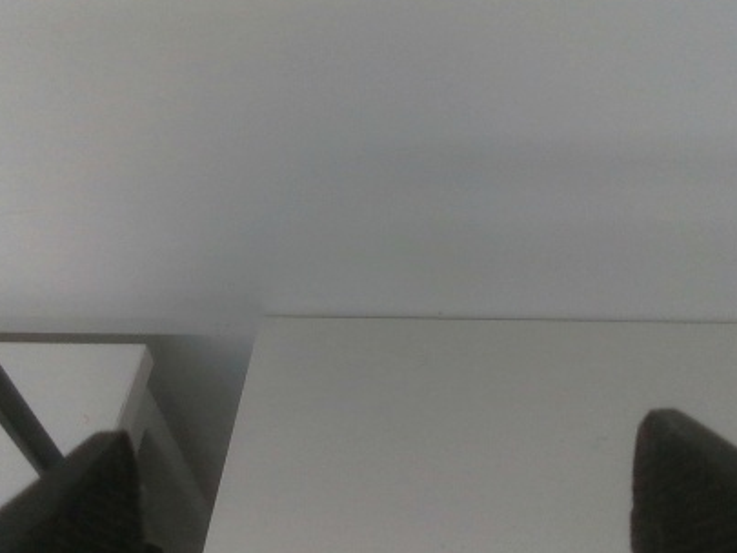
camera range to the surface at <392, 457>: 63.8 cm
the surface at <44, 160> depth (from camera): 64.8 cm
foreground pick, the surface at <95, 182> vs the surface at <683, 517>: The surface at <683, 517>
the surface at <144, 450> depth from viewpoint: 76.2 cm
the surface at <70, 344> z-depth: 79.7 cm
